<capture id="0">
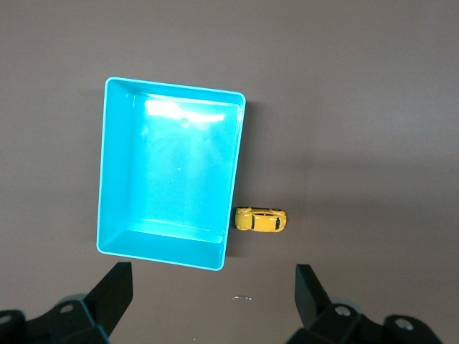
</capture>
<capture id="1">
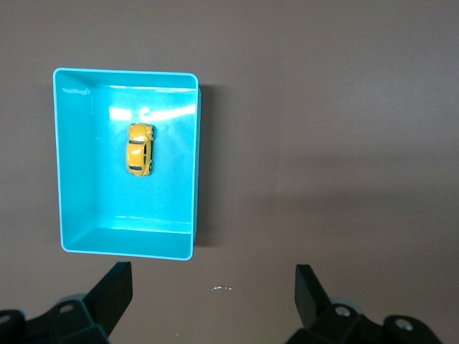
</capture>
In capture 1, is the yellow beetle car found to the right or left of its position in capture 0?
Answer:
left
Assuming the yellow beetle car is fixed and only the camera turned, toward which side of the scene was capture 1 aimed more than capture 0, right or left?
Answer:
right
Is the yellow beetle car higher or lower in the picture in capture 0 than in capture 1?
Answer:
lower
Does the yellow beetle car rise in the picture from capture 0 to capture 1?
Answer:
yes
